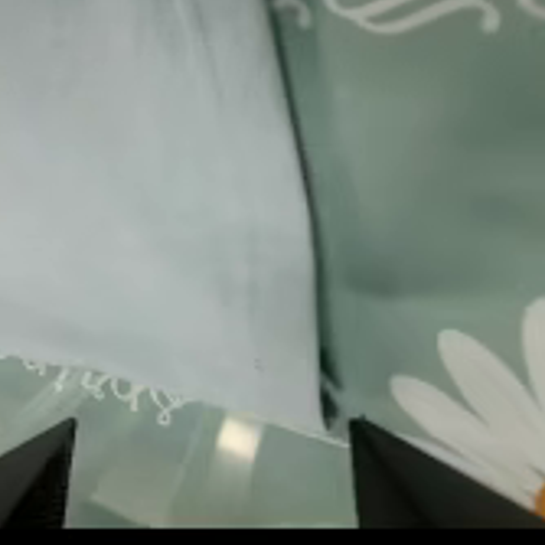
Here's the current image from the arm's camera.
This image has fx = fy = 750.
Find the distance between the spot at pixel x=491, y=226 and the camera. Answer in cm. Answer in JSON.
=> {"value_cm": 16.1}
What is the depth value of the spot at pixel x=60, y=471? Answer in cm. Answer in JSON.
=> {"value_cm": 17.4}
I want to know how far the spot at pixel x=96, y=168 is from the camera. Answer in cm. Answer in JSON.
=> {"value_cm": 20.4}
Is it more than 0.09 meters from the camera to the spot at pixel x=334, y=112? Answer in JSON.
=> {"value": true}
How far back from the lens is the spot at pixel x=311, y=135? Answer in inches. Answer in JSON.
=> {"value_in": 6.6}
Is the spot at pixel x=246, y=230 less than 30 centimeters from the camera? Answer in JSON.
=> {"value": true}
